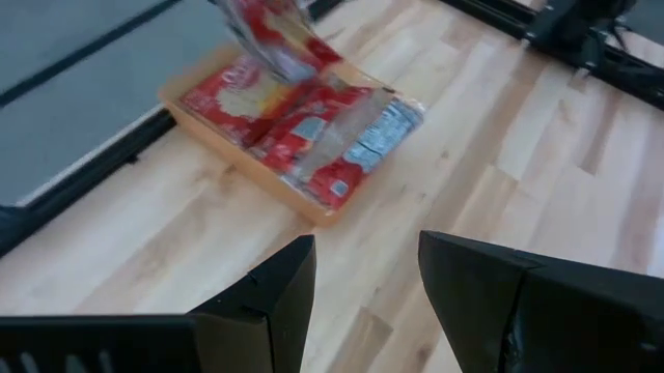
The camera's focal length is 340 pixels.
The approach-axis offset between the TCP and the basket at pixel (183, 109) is 0.315 m.
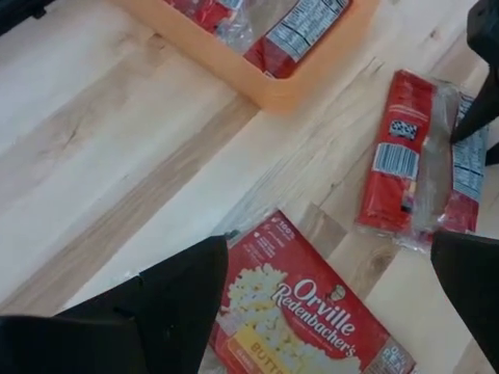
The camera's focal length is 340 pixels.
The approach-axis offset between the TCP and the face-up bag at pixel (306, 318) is 0.117 m.
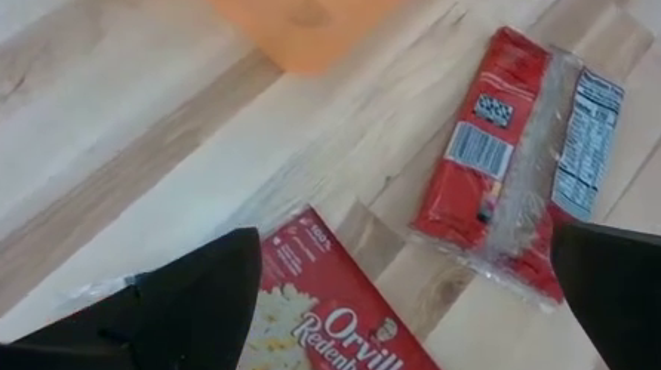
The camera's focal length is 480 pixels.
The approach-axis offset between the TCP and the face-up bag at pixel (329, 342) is 0.120 m.
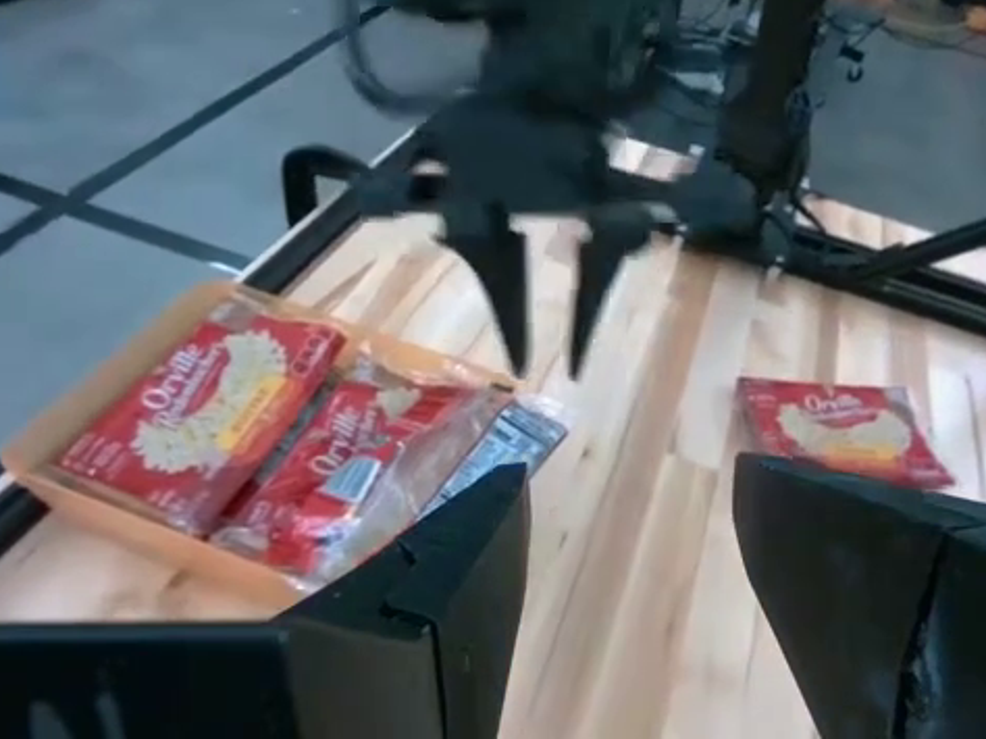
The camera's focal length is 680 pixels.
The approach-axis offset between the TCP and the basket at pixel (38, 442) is 0.264 m.
